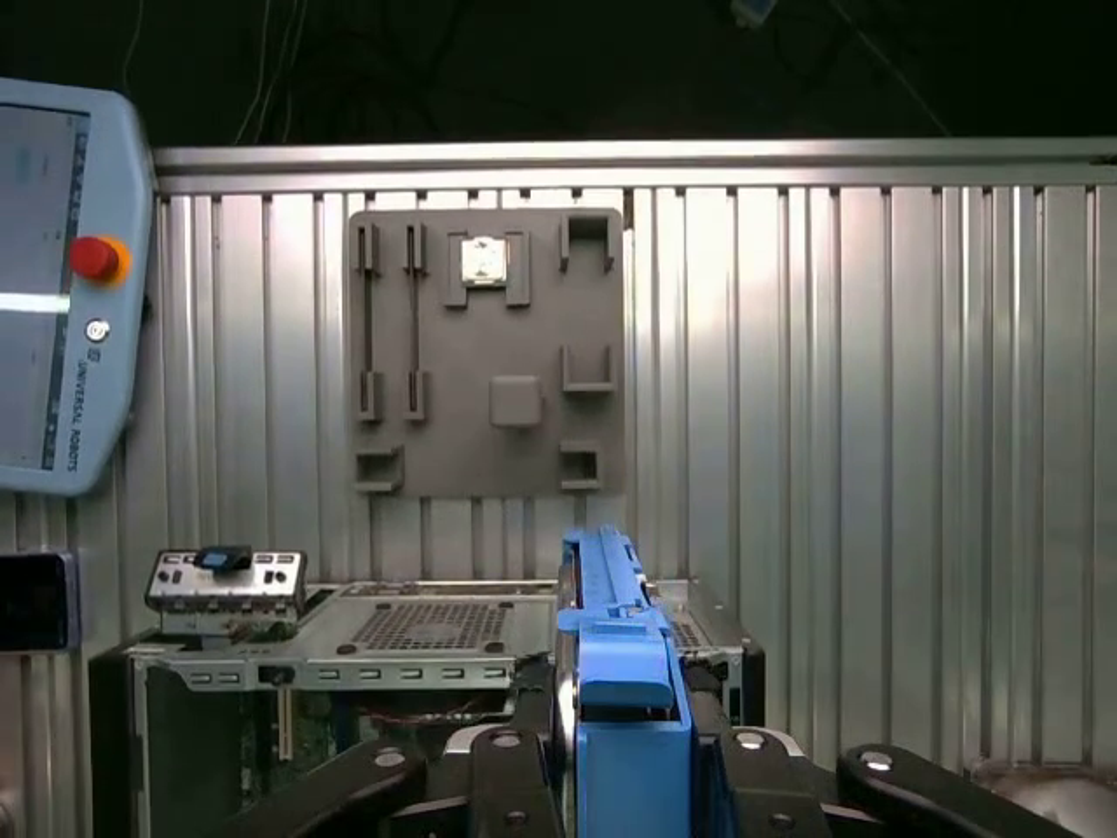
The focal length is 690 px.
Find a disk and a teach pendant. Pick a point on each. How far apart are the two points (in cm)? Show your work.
Disk: pixel (613, 673), depth: about 13.1 cm
Teach pendant: pixel (54, 280), depth: about 49.6 cm
Offset in the image plane: about 40.6 cm
Depth offset = 49.6 - 13.1 = 36.5 cm
Distance = sqrt(offset in the image plane^2 + depth offset^2) = sqrt(40.6^2 + 36.5^2) = 54.6 cm
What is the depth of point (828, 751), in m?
0.534
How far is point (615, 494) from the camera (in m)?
0.530
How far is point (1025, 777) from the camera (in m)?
0.530
